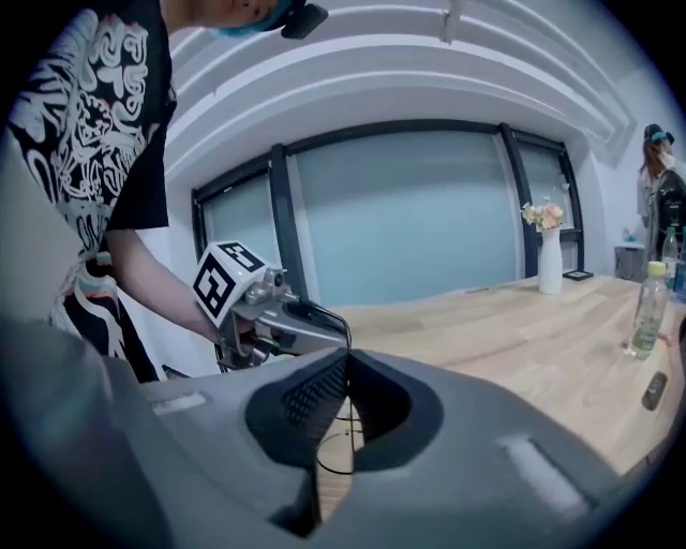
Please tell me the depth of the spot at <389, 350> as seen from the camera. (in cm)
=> ~36.2 centimeters
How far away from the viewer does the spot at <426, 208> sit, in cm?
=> ~95.8 centimeters
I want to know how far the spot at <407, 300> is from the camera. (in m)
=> ~1.055 meters
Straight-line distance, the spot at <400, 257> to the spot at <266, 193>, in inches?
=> ~42.4 inches
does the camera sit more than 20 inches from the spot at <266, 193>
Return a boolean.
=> true
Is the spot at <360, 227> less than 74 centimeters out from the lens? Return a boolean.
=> false
